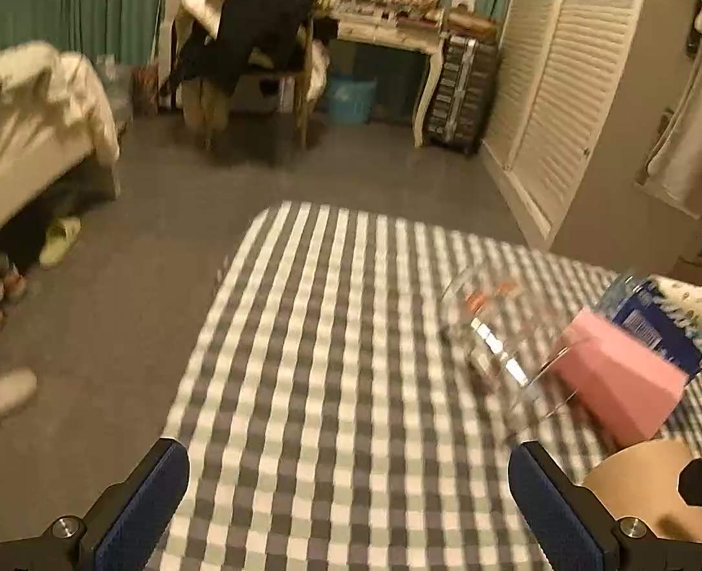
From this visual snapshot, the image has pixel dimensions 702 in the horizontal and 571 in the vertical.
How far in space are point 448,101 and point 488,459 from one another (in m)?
2.226

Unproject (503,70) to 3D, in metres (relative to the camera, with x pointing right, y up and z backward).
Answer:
(0.902, 1.315, -2.016)

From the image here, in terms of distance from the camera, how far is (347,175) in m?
1.734

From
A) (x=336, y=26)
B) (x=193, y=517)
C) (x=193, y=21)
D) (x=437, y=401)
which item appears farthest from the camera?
(x=336, y=26)

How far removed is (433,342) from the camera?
0.269 m

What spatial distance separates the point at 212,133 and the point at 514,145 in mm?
1467

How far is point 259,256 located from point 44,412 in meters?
0.745

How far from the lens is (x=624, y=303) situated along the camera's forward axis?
27.3 cm

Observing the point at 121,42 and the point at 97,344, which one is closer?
the point at 97,344

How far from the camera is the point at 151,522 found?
73mm

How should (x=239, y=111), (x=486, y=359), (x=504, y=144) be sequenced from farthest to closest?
(x=239, y=111) > (x=504, y=144) > (x=486, y=359)

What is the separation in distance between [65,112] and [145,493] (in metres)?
1.302

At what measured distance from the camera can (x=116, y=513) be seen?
62 millimetres

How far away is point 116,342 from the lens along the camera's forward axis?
840mm

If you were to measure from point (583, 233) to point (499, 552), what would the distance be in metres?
1.345

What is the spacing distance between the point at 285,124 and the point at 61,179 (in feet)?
4.263

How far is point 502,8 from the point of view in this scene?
1946 mm

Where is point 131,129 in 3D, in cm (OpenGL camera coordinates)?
(-129.7, 97.5, -200.2)

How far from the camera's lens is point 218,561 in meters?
0.138

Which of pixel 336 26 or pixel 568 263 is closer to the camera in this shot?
pixel 568 263

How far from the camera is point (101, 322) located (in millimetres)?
876

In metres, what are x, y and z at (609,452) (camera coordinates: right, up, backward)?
(0.179, -0.109, -0.213)
